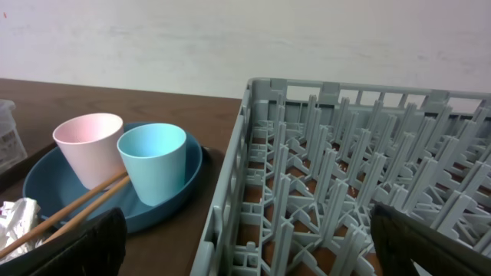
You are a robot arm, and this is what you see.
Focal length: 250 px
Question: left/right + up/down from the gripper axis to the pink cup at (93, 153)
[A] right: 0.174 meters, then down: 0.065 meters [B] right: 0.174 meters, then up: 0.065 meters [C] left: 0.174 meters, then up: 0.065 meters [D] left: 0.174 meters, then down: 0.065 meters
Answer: D

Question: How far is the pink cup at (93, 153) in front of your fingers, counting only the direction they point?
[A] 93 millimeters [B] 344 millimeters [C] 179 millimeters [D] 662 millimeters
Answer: C

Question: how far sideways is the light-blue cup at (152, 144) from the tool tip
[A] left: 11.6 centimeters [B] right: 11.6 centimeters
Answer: A

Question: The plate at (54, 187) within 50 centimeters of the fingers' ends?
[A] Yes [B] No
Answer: A

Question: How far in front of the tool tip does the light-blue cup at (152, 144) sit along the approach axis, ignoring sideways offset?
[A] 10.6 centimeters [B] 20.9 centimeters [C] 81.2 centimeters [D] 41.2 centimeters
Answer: B

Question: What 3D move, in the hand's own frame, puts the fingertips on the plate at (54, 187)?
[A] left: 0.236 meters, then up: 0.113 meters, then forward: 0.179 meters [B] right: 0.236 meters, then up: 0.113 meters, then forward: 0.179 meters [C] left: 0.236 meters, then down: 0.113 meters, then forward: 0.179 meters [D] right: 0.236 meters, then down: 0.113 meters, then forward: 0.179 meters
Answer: C

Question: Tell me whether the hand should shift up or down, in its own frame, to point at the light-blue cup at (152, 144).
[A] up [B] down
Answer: B

